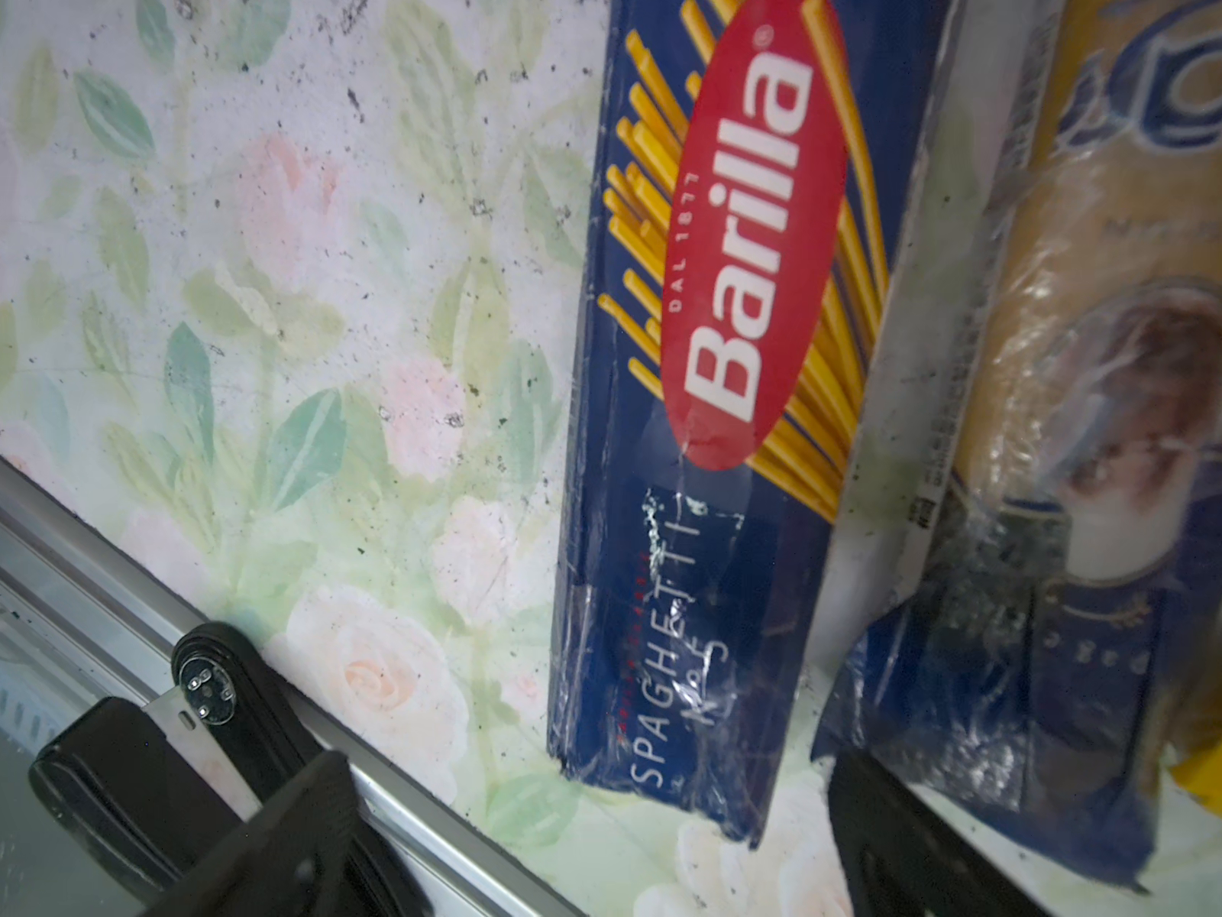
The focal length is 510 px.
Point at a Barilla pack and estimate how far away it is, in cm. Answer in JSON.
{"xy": [767, 100], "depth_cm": 9.4}
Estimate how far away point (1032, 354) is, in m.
0.11
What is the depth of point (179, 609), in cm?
22.4
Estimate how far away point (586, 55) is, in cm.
13.9
